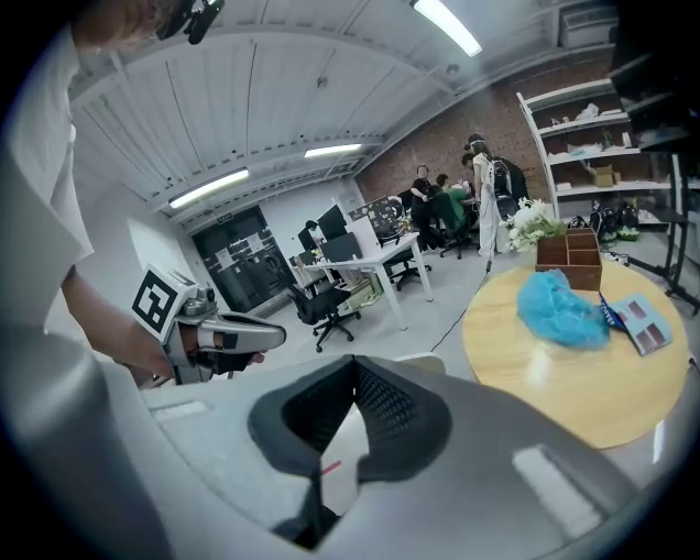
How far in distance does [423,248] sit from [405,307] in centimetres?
179.0

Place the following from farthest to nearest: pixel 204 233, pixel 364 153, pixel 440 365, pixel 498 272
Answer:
pixel 364 153
pixel 204 233
pixel 498 272
pixel 440 365

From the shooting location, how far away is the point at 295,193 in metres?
4.205

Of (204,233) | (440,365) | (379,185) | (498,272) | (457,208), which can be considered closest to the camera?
(440,365)

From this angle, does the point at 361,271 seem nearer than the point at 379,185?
Yes

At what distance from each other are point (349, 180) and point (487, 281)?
4931mm

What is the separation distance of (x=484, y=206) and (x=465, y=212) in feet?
1.853

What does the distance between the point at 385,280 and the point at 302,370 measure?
51.47 inches

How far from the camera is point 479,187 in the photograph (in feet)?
5.109

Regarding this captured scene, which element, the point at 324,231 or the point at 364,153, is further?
the point at 364,153

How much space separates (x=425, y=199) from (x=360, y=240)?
1667 mm

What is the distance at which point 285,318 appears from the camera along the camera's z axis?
317.8cm

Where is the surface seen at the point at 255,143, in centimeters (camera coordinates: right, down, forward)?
(-146.6, -209.5, 191.7)

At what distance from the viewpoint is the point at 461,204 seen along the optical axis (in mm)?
2126

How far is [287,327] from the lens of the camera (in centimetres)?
275.3

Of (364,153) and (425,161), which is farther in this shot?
(364,153)

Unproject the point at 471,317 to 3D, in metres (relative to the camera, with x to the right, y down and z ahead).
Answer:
(0.337, 0.106, 0.395)

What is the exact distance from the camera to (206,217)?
293.0cm

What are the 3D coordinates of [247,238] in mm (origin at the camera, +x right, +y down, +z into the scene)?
(-2672, -1070, 3845)

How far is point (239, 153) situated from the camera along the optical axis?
192.8 cm

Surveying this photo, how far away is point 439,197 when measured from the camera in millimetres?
2060

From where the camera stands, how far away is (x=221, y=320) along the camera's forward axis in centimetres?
17.9

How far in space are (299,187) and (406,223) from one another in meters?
3.972
